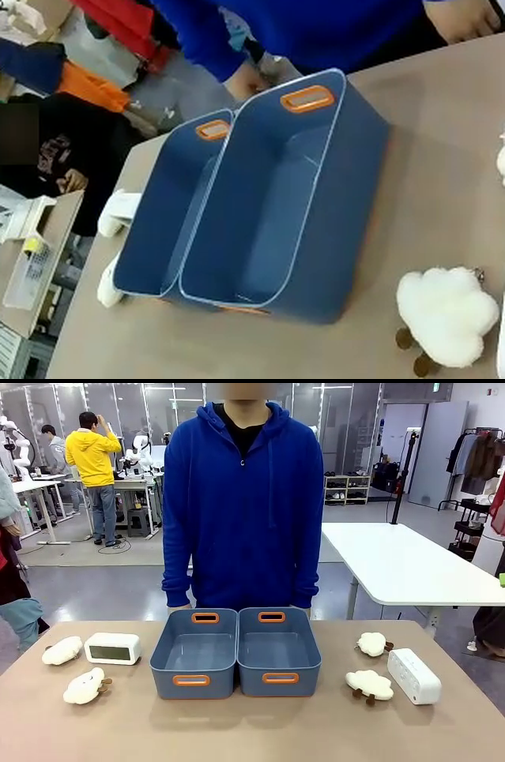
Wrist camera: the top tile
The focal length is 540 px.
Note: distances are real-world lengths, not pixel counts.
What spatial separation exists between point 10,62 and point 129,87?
1.590m

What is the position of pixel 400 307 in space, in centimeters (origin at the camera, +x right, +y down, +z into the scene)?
(13.3, 10.3, 46.4)

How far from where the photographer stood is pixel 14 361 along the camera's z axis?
5.920 feet

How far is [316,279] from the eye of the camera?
1.707ft

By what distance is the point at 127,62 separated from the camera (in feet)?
14.254

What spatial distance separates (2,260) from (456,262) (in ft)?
7.983

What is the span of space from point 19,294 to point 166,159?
1.374 m

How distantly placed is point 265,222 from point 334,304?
0.201 meters

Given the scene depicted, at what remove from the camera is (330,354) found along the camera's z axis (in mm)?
541

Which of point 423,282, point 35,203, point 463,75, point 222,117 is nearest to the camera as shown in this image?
point 423,282

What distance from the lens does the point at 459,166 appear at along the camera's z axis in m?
0.523

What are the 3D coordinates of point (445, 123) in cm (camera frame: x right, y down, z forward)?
(20.9, -7.5, 56.3)

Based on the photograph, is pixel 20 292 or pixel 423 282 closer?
pixel 423 282

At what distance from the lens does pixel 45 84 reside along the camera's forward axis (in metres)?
2.971

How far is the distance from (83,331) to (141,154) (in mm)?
409

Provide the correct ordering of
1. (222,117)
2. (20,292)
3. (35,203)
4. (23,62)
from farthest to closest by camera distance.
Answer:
(23,62)
(35,203)
(20,292)
(222,117)

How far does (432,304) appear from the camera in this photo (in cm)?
43.2

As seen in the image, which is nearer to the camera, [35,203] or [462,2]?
[462,2]

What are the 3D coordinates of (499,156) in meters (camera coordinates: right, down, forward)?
(0.222, -0.034, 0.456)

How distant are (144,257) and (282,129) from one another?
29.5 centimetres

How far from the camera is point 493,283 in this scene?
437mm

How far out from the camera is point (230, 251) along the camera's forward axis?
686mm

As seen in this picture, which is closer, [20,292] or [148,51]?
[20,292]
